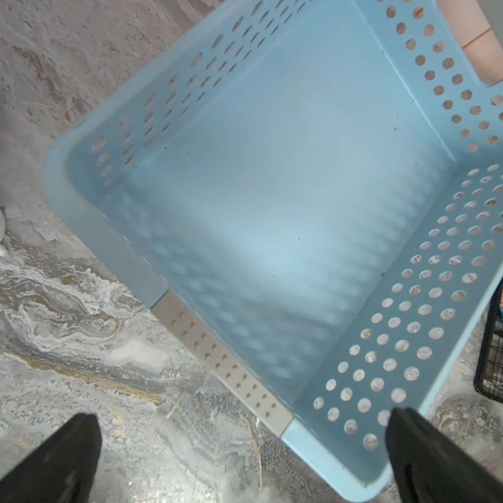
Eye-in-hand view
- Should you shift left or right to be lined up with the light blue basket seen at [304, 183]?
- right
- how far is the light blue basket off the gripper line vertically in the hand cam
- up 2.2 centimetres
